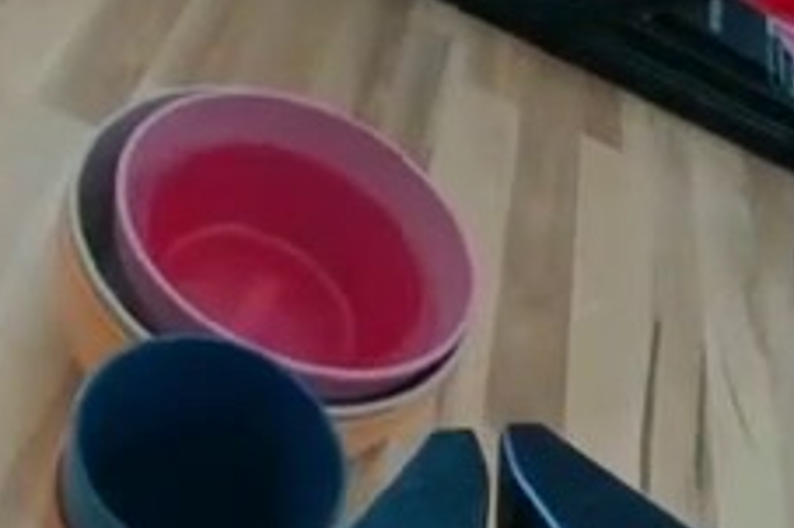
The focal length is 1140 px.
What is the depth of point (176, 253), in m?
0.49
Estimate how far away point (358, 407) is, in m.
0.42
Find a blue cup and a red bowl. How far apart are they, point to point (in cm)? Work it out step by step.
Blue cup: at (201, 487), depth ≈ 36.6 cm
Red bowl: at (295, 250), depth ≈ 52.1 cm
Gap across the image ≈ 8.5 cm
Depth gap = 52.1 - 36.6 = 15.5 cm
Straight-line distance = √(gap across the image² + depth gap²) = √(8.5² + 15.5²) = 17.7 cm
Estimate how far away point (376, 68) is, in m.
0.71
